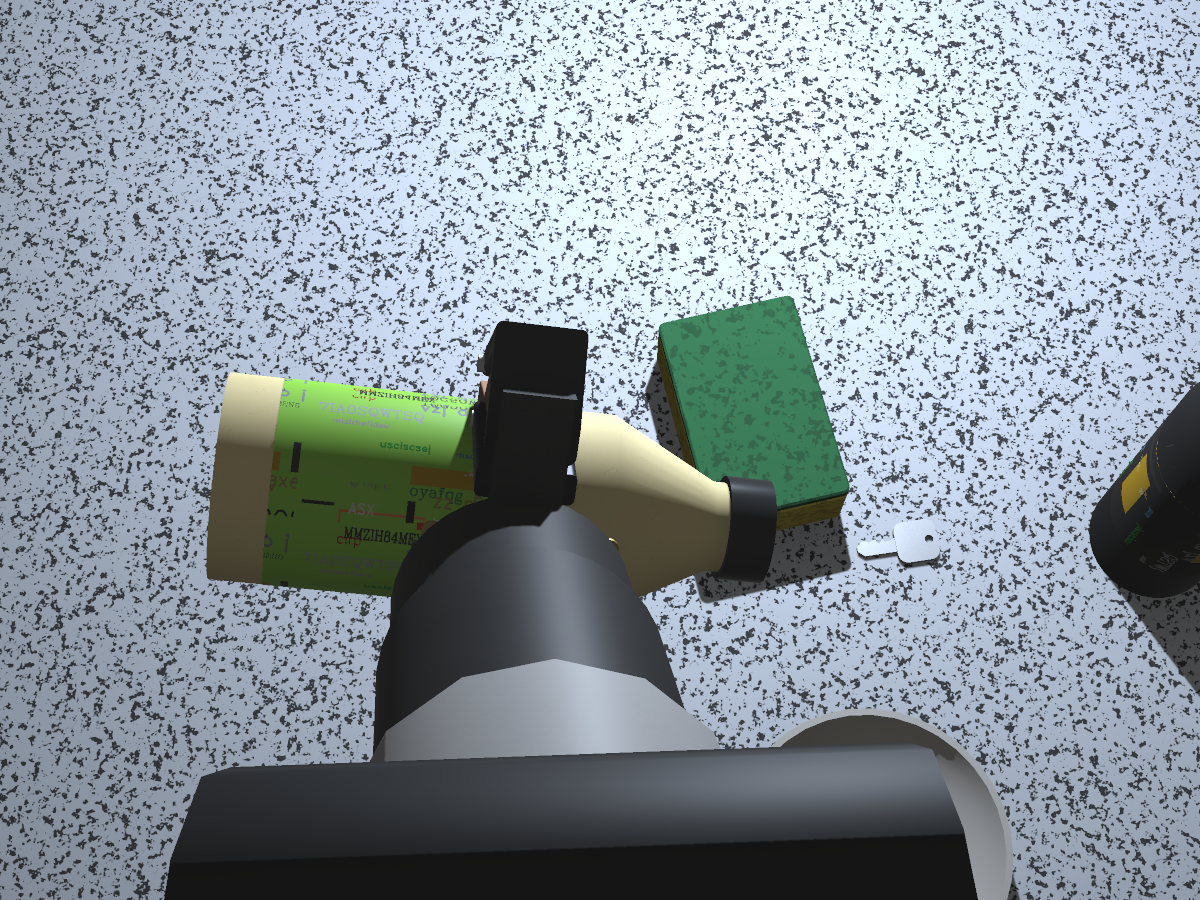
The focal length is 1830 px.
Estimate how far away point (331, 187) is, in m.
0.942
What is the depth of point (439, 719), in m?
0.316
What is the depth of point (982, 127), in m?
0.952
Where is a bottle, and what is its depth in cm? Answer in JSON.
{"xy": [409, 465], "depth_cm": 49.0}
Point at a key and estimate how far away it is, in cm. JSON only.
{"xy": [906, 543], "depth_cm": 87.3}
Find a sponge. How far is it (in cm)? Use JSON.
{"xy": [754, 405], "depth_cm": 85.8}
